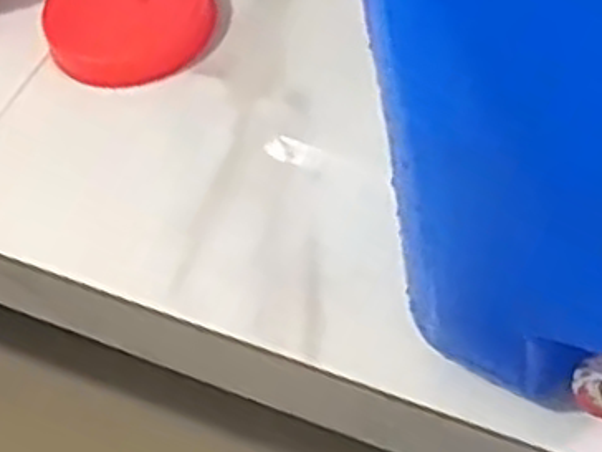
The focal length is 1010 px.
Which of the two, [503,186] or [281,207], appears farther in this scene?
[281,207]

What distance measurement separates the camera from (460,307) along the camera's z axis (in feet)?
1.735

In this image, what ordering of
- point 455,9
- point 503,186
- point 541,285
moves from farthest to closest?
point 541,285
point 503,186
point 455,9

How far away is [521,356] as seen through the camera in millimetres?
523

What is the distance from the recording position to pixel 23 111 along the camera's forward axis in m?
0.756

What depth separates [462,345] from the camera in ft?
1.823

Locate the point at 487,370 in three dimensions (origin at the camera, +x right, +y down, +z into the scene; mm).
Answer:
(103, 80, 553)

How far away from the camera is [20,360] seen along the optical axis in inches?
68.36

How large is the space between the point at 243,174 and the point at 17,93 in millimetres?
191

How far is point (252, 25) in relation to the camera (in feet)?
2.568

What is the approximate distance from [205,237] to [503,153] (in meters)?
0.319

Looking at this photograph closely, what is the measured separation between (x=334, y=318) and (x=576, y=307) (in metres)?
0.215

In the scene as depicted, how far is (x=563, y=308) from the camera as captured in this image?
44.7 centimetres

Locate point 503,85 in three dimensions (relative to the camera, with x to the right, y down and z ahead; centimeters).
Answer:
(7.3, -5.1, 35.8)

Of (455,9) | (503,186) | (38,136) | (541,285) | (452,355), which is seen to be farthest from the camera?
(38,136)

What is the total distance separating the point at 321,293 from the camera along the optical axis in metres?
0.628

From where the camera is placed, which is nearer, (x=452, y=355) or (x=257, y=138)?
(x=452, y=355)

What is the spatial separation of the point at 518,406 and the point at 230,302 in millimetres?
190

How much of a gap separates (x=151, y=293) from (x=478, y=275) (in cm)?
25.0

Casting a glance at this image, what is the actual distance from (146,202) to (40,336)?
1090 mm

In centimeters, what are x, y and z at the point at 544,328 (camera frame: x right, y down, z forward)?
(11.8, 5.0, 48.3)

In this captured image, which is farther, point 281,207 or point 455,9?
point 281,207

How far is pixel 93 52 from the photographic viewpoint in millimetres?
763
